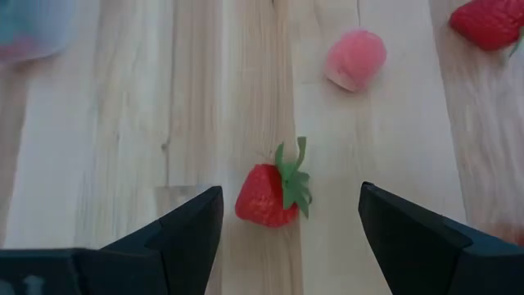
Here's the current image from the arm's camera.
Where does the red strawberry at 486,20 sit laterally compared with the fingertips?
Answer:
109 millimetres to the right.
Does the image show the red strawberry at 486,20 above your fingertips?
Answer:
Yes.
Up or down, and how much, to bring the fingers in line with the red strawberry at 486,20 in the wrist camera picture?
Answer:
73 millimetres up.
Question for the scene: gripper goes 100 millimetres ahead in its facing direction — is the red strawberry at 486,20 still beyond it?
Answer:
No.
